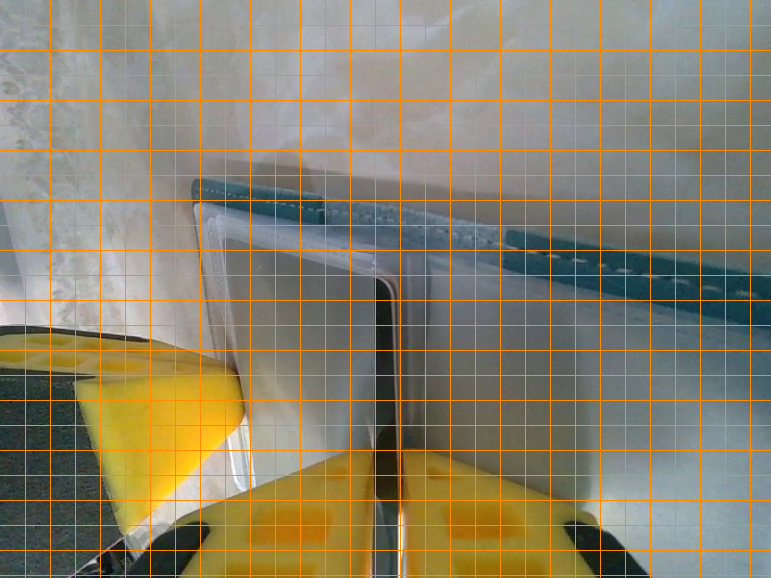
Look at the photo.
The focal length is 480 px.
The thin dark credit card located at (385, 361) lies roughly 23 mm from the fingertips.
